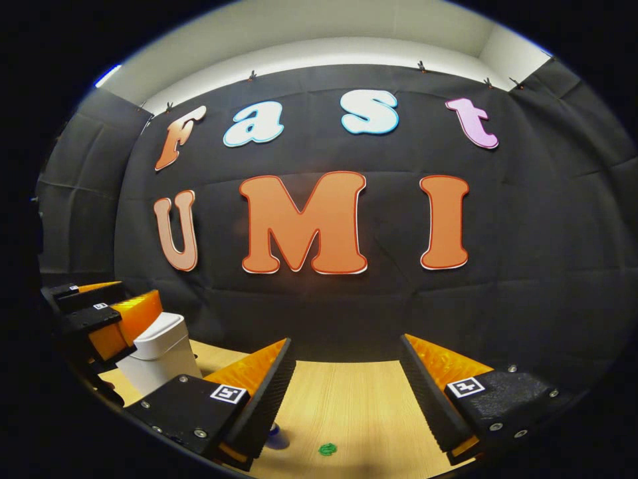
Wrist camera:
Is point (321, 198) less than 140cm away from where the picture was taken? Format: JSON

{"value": true}

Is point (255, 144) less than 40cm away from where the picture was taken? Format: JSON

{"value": false}

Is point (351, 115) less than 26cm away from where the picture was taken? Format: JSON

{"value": false}

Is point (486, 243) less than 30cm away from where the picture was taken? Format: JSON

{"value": false}

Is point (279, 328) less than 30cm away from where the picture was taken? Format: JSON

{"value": false}

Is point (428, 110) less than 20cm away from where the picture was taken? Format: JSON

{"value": false}

